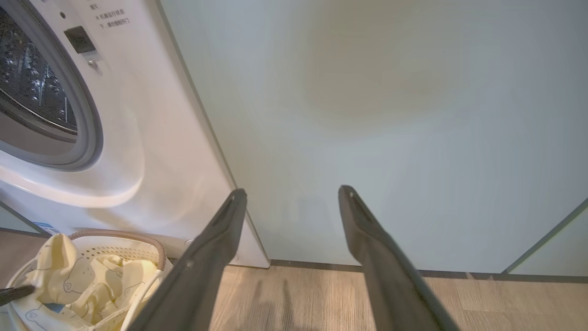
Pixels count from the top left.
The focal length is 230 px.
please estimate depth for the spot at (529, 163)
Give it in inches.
Roughly 8.5 in from the viewpoint.
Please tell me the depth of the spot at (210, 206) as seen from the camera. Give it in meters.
I'd say 0.333 m.
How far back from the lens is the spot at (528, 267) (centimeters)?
It's roughly 35.3 cm from the lens.
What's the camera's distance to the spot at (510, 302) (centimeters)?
41.1 cm.
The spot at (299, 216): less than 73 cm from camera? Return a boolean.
true
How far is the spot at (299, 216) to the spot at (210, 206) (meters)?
The distance is about 0.132 m.
